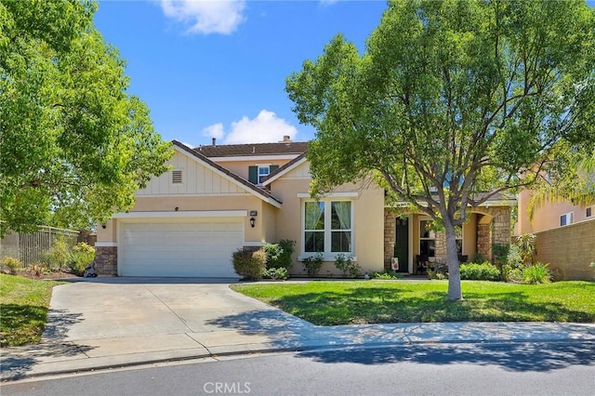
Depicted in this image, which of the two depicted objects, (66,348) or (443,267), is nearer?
(66,348)

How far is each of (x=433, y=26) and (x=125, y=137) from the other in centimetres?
691

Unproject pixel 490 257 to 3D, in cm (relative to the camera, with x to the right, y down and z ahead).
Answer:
(844, 258, 2161)

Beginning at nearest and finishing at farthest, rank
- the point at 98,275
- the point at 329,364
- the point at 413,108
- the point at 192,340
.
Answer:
the point at 329,364, the point at 192,340, the point at 413,108, the point at 98,275

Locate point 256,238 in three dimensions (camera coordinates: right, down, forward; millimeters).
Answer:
(-1637, 1600, 19547)

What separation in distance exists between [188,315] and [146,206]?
10436 mm

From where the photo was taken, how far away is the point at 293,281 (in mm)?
18781

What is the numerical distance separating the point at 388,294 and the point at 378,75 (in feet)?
20.6

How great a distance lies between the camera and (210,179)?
20188 mm

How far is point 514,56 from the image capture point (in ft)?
36.8

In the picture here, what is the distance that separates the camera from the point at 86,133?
765 cm

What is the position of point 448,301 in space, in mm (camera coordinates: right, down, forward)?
(3720, 2553, 12164)

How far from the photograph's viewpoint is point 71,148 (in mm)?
7613

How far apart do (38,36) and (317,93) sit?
670 centimetres

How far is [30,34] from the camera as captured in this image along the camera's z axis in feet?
24.2

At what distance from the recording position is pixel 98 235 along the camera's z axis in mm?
20875

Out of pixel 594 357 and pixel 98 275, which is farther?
pixel 98 275

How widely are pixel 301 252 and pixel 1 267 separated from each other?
37.5 ft

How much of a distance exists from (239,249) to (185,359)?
39.5 feet

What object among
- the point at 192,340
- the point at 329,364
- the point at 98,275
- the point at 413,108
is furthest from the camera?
the point at 98,275

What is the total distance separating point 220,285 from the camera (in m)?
16.9

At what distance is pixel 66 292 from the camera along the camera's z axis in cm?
1476

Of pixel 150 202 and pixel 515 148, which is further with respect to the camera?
pixel 150 202
